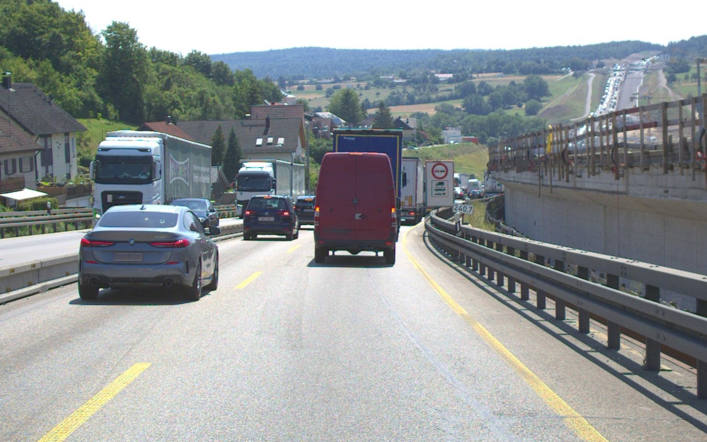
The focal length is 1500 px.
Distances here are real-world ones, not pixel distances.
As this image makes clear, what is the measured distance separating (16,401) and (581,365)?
224 inches

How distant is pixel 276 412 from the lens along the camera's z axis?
10.8 metres

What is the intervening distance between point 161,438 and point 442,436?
1.84 m

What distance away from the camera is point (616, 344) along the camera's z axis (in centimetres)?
1656

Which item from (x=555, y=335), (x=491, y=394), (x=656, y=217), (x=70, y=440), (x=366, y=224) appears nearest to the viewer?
(x=70, y=440)

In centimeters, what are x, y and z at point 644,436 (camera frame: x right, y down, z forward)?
(195, 143, 1009)

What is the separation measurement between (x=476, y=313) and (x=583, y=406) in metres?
8.91

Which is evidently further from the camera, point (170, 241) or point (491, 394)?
point (170, 241)

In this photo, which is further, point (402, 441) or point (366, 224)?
point (366, 224)

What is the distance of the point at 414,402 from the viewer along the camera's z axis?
1152 centimetres

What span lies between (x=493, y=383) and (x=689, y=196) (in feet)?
77.6

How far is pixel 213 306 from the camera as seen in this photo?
70.2 ft

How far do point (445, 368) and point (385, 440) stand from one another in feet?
14.9

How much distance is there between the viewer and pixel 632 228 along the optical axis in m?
48.8

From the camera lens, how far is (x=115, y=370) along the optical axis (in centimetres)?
1331

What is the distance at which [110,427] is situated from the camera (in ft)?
32.8

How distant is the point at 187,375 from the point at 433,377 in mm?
2170

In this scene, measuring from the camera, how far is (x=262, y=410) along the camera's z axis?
11.0 meters

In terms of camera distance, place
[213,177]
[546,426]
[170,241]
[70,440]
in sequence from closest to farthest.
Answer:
[70,440] < [546,426] < [170,241] < [213,177]

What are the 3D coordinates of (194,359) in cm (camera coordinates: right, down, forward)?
(-152, 132, 1434)

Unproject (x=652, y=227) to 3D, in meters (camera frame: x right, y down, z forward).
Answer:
(8.97, 0.20, 45.25)

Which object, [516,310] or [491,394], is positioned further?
[516,310]

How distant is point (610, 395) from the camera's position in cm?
1219
